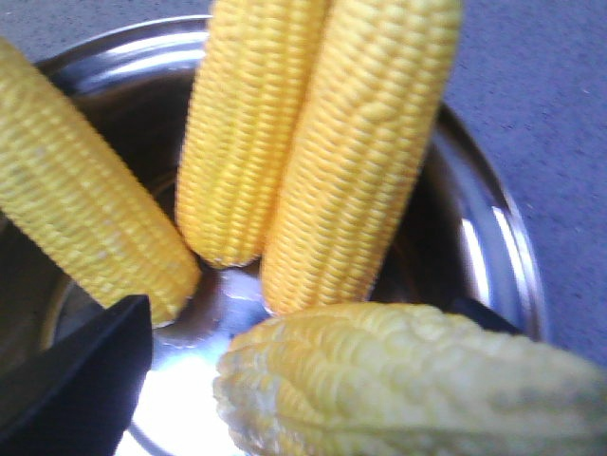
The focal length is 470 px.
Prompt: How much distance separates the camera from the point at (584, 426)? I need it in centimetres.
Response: From the lens, the point at (584, 426) is about 7.0 cm away.

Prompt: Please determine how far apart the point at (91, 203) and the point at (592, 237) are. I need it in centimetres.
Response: Taking depth into account, the point at (91, 203) and the point at (592, 237) are 29.3 cm apart.

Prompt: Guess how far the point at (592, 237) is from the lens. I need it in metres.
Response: The point at (592, 237) has a depth from the camera of 0.304 m.

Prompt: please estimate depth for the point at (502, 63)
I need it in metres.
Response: In camera coordinates, the point at (502, 63) has a depth of 0.378 m.

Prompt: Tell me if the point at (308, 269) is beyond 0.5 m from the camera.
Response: no

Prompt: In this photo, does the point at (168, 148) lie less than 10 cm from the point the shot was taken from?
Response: no

